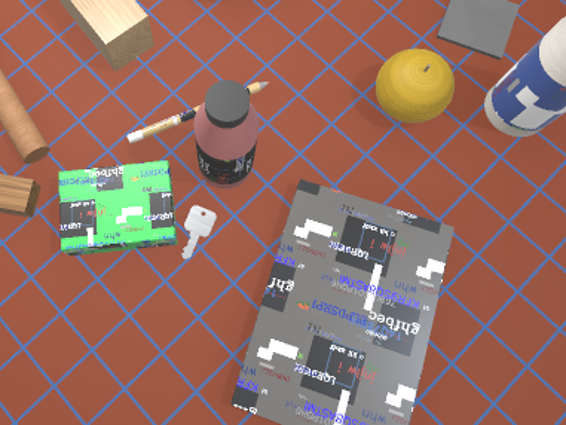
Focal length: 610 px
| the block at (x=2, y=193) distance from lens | 19.0 inches |
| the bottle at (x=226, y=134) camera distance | 16.5 inches |
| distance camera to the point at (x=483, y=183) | 21.7 inches |
